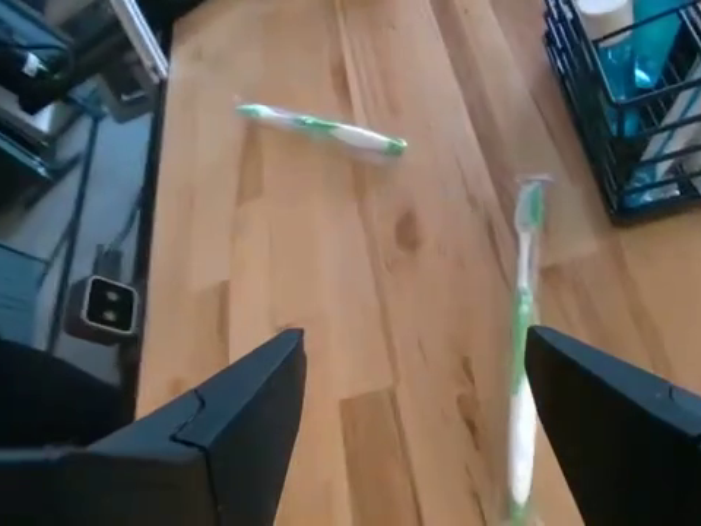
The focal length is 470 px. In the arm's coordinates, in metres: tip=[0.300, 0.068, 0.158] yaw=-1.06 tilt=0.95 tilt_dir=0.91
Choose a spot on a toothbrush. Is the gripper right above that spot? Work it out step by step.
Toothbrush: at (348, 133)
Spot straight below the gripper: (557, 433)
Gap right in the picture ≈ -0.118 m
Gap up in the picture ≈ 0.232 m
Picture right, in the arm's axes = (cos(yaw), sin(yaw)) = (cos(-1.06), sin(-1.06)) = (0.489, -0.872)
Picture up, in the arm's axes = (-sin(yaw), cos(yaw)) = (0.872, 0.489)
Move = gap right × picture right + gap up × picture up = -0.118 × (0.489, -0.872) + 0.232 × (0.872, 0.489) = (0.145, 0.216) m
New position = tip + move = (0.300, 0.068) + (0.145, 0.216) = (0.445, 0.284) m
Distance to move = √(0.145² + 0.216²) = 0.260 m
Lined up (within 0.02 m)? 0.260 ≥ 0.02, so no
